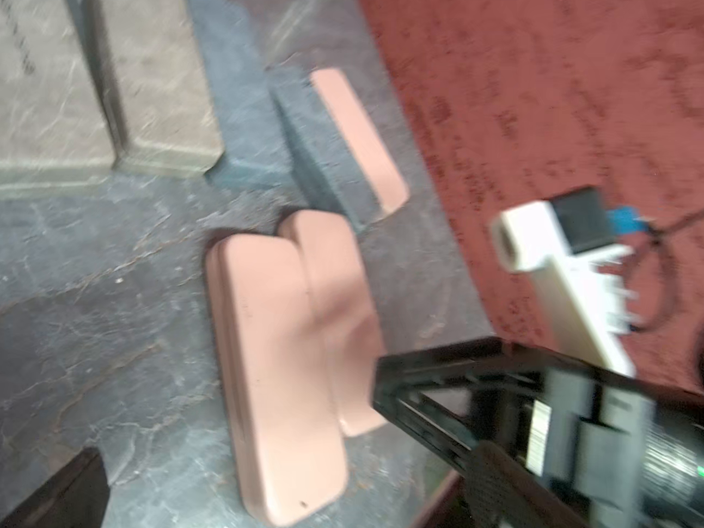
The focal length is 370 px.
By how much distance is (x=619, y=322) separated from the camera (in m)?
0.21

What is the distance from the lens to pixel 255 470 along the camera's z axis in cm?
20.3

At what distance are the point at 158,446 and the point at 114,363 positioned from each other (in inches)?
1.94

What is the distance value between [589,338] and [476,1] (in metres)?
0.55

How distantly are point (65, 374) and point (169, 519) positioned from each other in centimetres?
9.0

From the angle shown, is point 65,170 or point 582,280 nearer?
point 65,170

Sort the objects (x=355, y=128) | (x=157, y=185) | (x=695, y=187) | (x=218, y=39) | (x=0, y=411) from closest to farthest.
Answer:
(x=0, y=411)
(x=157, y=185)
(x=218, y=39)
(x=355, y=128)
(x=695, y=187)

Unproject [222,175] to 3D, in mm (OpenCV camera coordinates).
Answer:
(-96, -61, 258)

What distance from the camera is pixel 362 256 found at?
1.281ft

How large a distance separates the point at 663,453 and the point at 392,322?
23.1 centimetres

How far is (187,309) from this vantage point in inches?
8.82

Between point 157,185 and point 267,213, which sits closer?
point 157,185

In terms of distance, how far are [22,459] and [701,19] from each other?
0.69m

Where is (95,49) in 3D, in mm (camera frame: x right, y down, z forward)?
(-162, -128, 204)

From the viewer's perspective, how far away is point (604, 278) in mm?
208

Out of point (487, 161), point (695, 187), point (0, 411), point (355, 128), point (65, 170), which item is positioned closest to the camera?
point (0, 411)

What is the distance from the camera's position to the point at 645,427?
0.17 meters

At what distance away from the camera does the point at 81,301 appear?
17.7cm

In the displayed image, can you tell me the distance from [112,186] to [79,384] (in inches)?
4.46

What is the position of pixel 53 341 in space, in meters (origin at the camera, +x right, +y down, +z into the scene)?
(-0.151, 0.037, 0.163)

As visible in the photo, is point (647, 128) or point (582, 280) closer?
point (582, 280)

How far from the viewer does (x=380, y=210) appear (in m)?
0.38

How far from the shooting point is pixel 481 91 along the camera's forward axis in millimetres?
592
